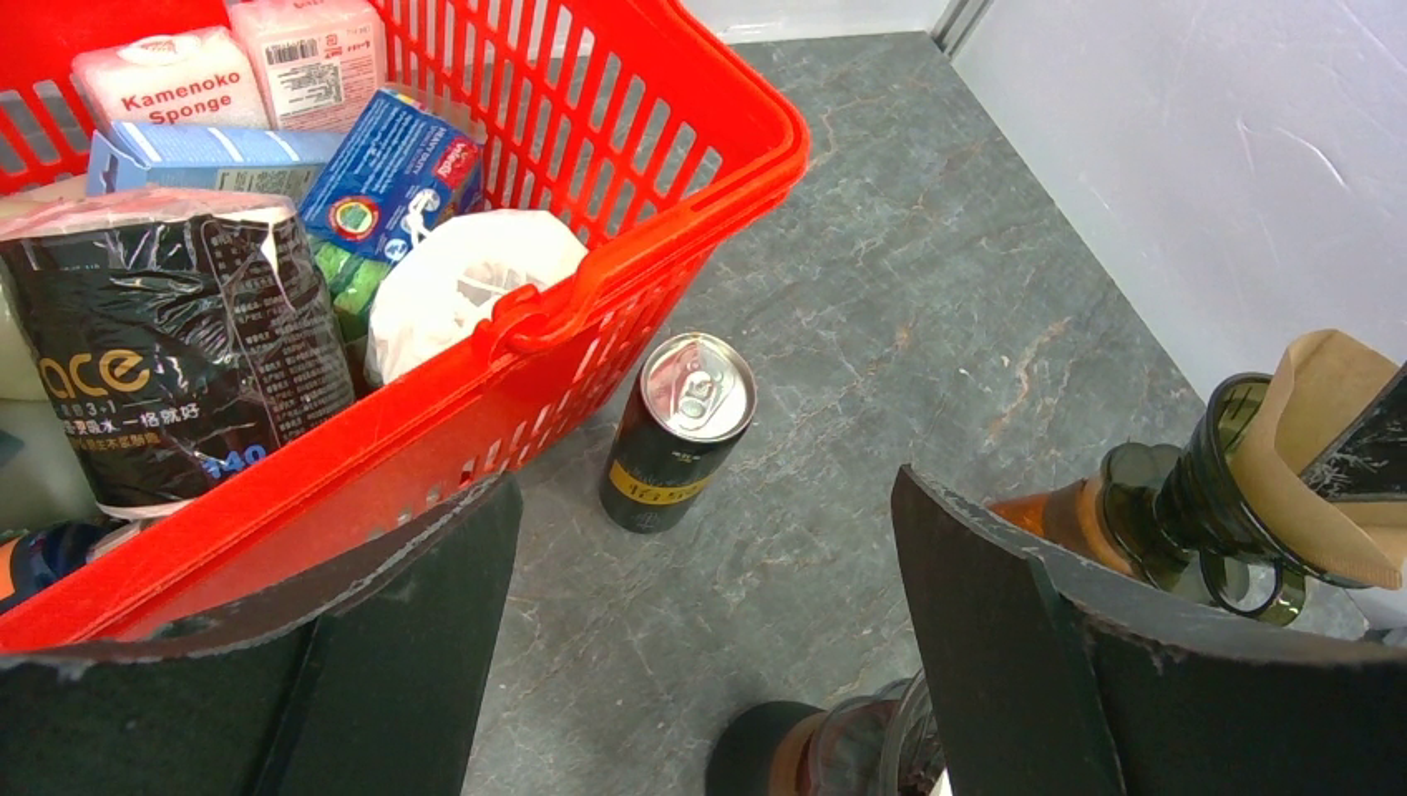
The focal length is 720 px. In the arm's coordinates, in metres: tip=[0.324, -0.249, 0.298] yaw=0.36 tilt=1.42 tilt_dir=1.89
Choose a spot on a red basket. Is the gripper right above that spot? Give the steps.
Red basket: pixel (715, 194)
Spot straight below the gripper: (565, 691)
Error right in the picture ≈ 0.014 m
Error up in the picture ≈ 0.127 m
Picture right, in the arm's axes = (cos(yaw), sin(yaw)) = (cos(0.36), sin(0.36)) = (0.936, 0.352)
Picture up, in the arm's axes = (-sin(yaw), cos(yaw)) = (-0.352, 0.936)
Move = error right × picture right + error up × picture up = 0.014 × (0.936, 0.352) + 0.127 × (-0.352, 0.936) = (-0.032, 0.124) m
Target = tip + move = (0.324, -0.249) + (-0.032, 0.124) = (0.292, -0.125) m
Distance to move = √((-0.032)² + 0.124²) = 0.128 m
Lined up (within 0.02 m)? 0.128 ≥ 0.02, so no
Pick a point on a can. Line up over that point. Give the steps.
Can: pixel (691, 405)
Spot straight below the gripper: (565, 691)
Error right in the picture ≈ 0.030 m
Error up in the picture ≈ 0.099 m
Picture right, in the arm's axes = (cos(yaw), sin(yaw)) = (cos(0.36), sin(0.36)) = (0.936, 0.352)
Picture up, in the arm's axes = (-sin(yaw), cos(yaw)) = (-0.352, 0.936)
Move = error right × picture right + error up × picture up = 0.030 × (0.936, 0.352) + 0.099 × (-0.352, 0.936) = (-0.007, 0.103) m
Target = tip + move = (0.324, -0.249) + (-0.007, 0.103) = (0.317, -0.146) m
Distance to move = √((-0.007)² + 0.103²) = 0.103 m
Lined up to begin with (within 0.02 m)? 0.103 ≥ 0.02, so no
